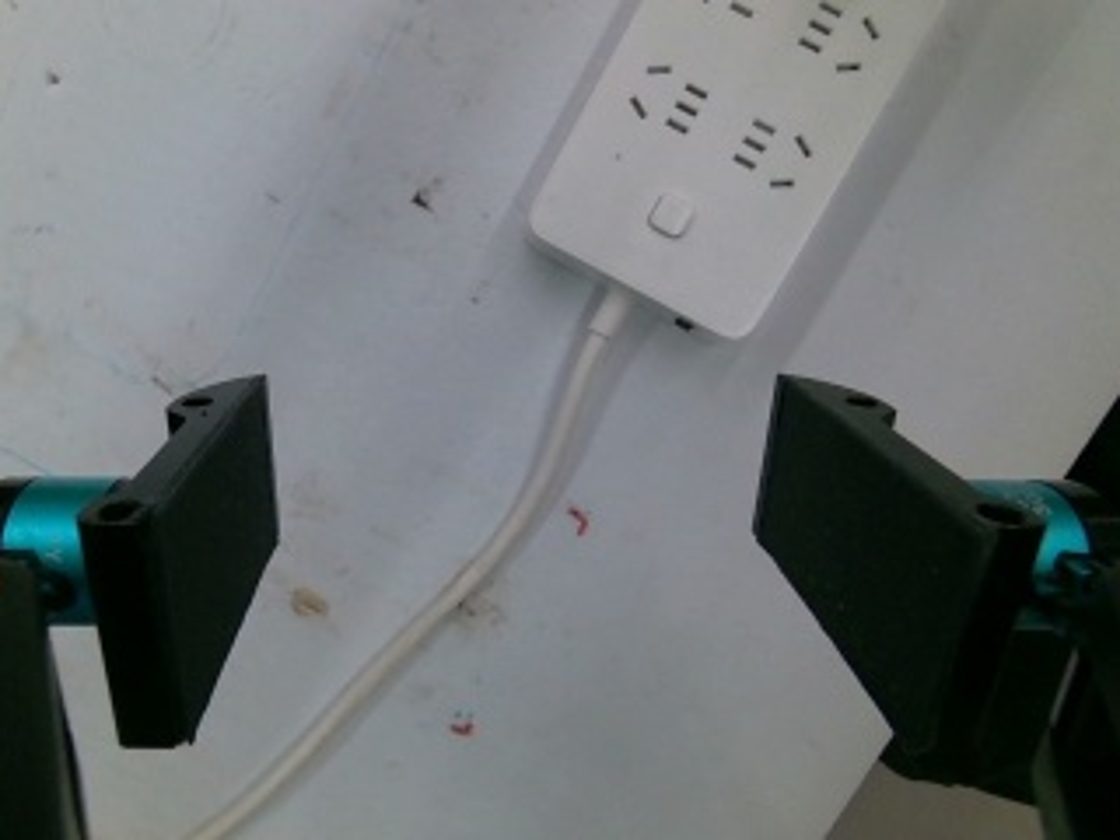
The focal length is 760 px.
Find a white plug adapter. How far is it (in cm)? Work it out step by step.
Location: (743, 89)
Edge pixels: (611, 46), (840, 181)
Size in the image = √((840 - 611)² + (181 - 46)²) = 266 px
Actual size ≈ 8.7 cm
Distance = focal length × actual size / size in the image = 760 × 8.7 / 266 = 24.9 cm
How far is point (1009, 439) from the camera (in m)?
0.28
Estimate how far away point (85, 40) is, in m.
0.29
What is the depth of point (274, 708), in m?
0.31
